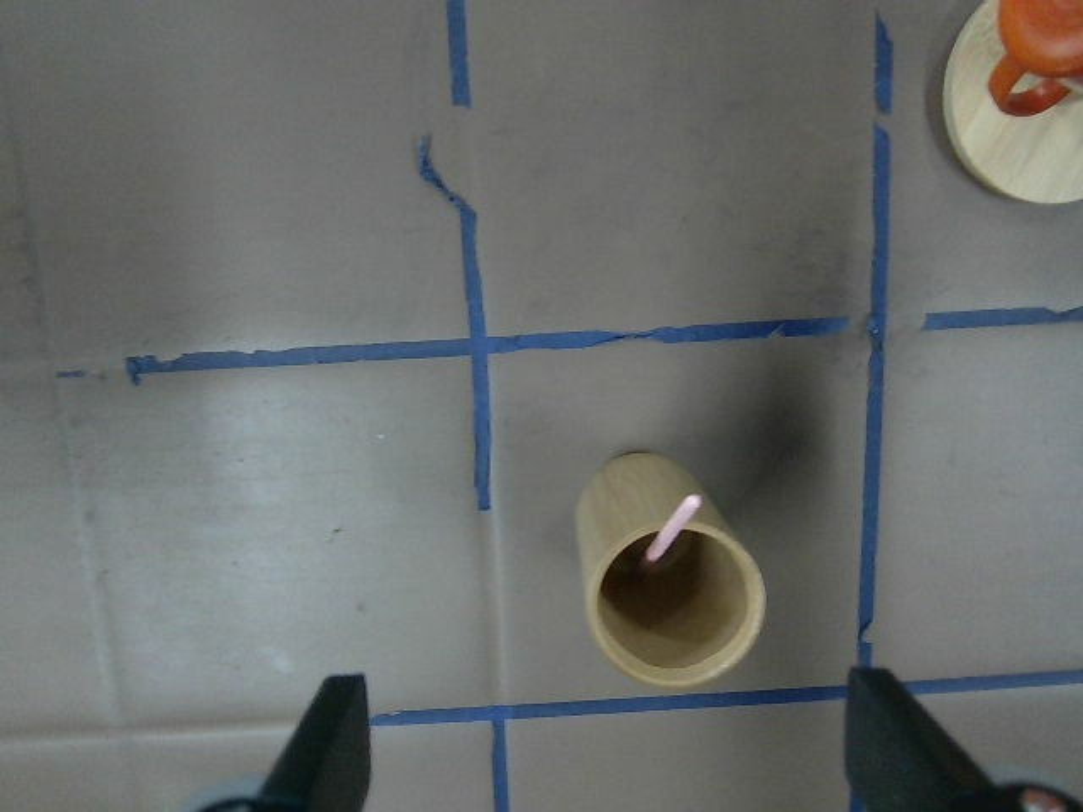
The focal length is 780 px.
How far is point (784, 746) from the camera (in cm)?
51.4
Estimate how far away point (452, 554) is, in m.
0.484
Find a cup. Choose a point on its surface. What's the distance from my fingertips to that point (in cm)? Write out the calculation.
Where the fingertips would meet: at (604, 694), depth ≈ 16.0 cm
Cup: at (674, 621), depth ≈ 41.8 cm
Ahead = object depth - fingertip depth = 41.8 - 16.0 = 25.8 cm
Right of the fingertips ≈ 5.5 cm
Down from the fingertips ≈ 5.8 cm
Straight-line distance = √(ahead² + right² + down²) = √(25.8² + 5.5² + 5.8²) = 27.0 cm
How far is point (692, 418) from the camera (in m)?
0.470
